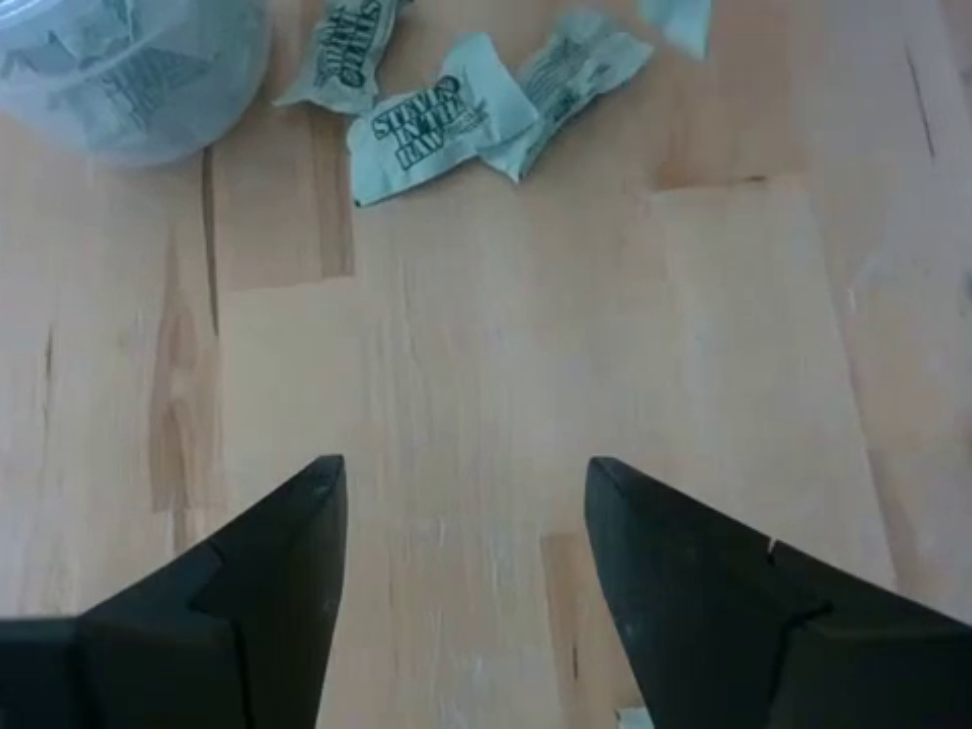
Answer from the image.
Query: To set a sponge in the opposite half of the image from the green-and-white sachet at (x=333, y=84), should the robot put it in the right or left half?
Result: right
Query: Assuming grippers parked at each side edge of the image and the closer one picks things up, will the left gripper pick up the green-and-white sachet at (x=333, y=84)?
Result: yes
